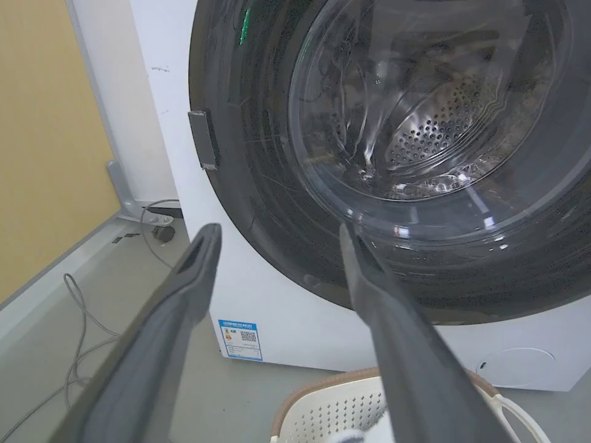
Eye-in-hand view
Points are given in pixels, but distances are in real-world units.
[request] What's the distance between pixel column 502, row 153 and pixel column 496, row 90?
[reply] That's roughly 2.8 inches.
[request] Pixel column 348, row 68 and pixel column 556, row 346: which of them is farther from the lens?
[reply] My answer is pixel column 556, row 346.
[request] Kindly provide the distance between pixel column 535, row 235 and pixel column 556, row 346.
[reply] Roughly 9.0 inches.
